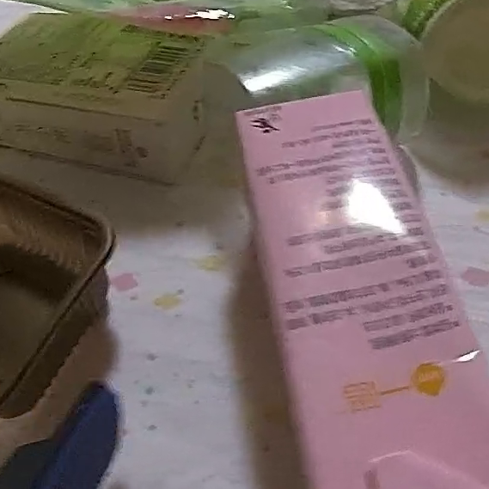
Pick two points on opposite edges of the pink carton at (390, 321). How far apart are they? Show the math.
Physical size ≈ 3.5 cm
Edges: (281, 346), (461, 305)
Size in pixels = √((461 - 281)² + (346 - 305)²) = 185 px
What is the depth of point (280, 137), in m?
0.129
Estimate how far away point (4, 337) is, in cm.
15.0
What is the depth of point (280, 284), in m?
0.104
